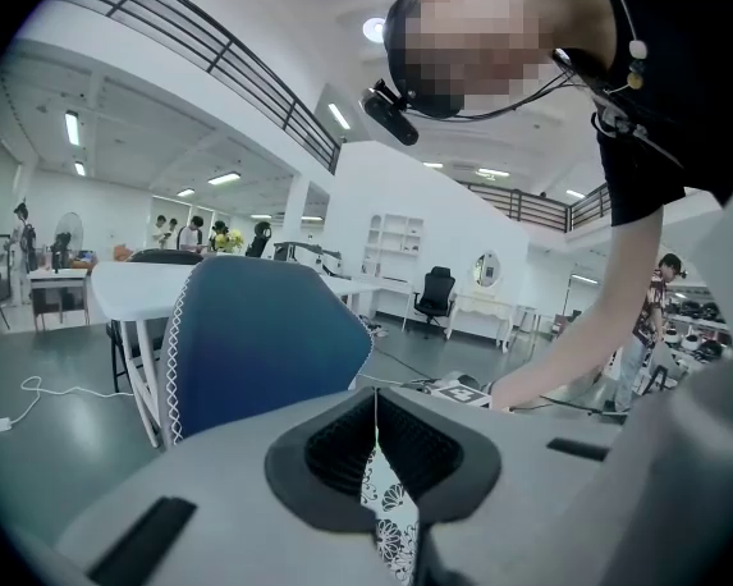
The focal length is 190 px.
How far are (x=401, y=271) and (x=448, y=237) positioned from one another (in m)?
1.026

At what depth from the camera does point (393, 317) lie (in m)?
3.467

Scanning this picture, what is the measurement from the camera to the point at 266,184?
3.960 metres

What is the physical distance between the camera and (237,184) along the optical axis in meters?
3.945

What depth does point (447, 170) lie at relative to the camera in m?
6.697

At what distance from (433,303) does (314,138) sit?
3889mm

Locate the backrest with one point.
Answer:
(260, 342)

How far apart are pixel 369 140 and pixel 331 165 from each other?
242.8 centimetres

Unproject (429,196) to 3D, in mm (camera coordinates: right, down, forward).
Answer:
(1122, -1748, 3166)

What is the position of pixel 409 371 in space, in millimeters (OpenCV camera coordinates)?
(413, 751, 1726)

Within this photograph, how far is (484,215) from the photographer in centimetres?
291.6

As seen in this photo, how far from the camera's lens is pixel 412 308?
3.390m

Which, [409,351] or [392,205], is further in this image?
[392,205]

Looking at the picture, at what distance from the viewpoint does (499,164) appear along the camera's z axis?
18.397 ft

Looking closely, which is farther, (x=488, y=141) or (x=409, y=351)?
(x=488, y=141)

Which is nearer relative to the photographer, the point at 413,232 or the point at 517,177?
the point at 413,232

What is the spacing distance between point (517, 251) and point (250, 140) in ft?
14.631

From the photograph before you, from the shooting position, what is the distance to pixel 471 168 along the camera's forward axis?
20.746ft
